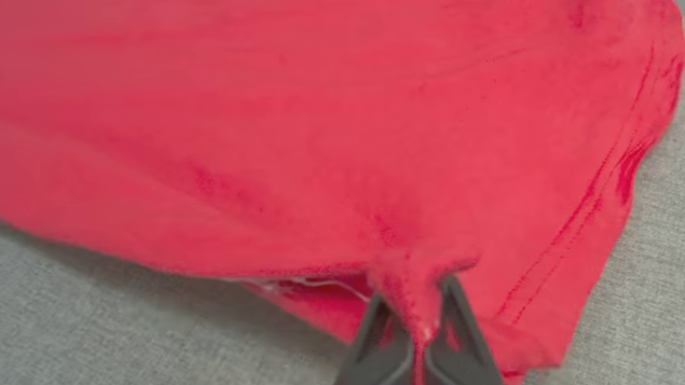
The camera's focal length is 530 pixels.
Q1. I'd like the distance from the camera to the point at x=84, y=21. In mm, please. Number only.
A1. 292

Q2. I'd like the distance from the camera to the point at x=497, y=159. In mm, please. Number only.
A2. 184

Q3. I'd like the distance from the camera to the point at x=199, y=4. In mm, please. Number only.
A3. 293

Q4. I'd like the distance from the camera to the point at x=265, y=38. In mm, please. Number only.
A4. 263

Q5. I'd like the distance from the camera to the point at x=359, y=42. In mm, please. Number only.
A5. 253

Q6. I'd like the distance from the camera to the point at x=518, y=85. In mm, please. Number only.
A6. 215

